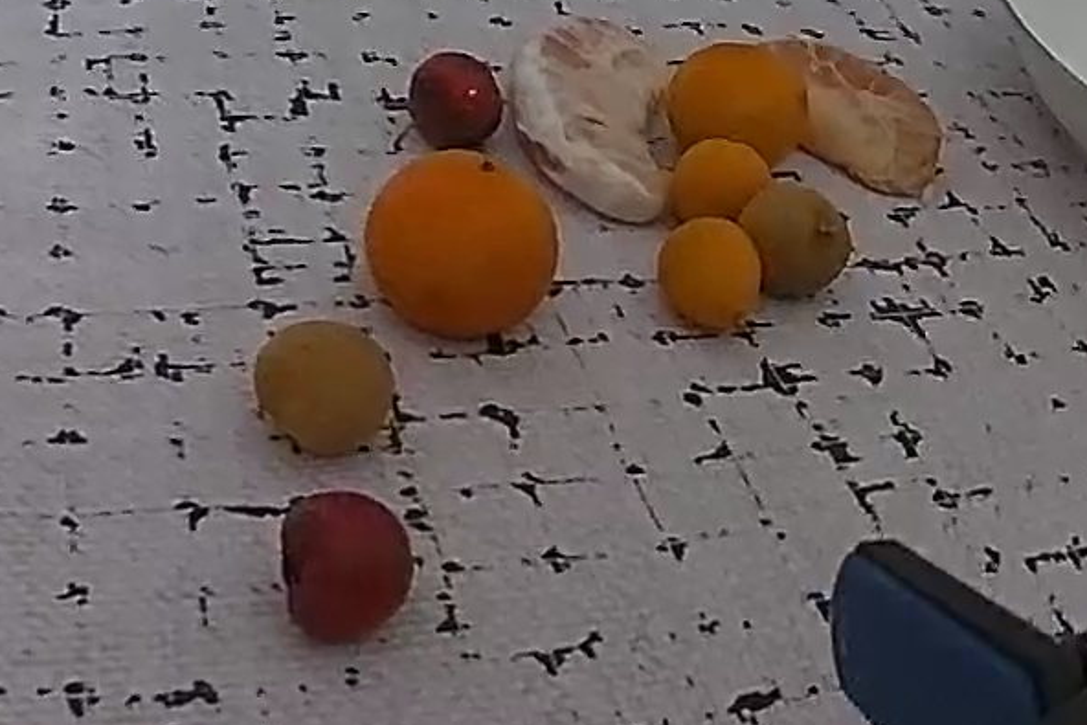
Q: The large orange located at (459, 241) less wide than 59 mm? (Y/N)
A: Y
Q: the yellow-green round fruit located at (316, 375) how wide
I need it in mm. Roughly is fine.
A: approximately 27 mm
Q: Would a 40 mm slot accommodate the small dark red fruit located at (347, 557) widthwise? (Y/N)
A: Y
Q: What's the distance from my viewpoint to the yellow-green round fruit located at (316, 375)? I need it in mm. Roughly is fine.
A: approximately 259 mm
Q: Along the viewing direction, how far away is the large orange located at (459, 241)? I need it in mm. Roughly is fine.
A: approximately 286 mm
Q: The small dark red fruit located at (347, 557) — depth? I need it in mm. Roughly is fine.
A: approximately 222 mm
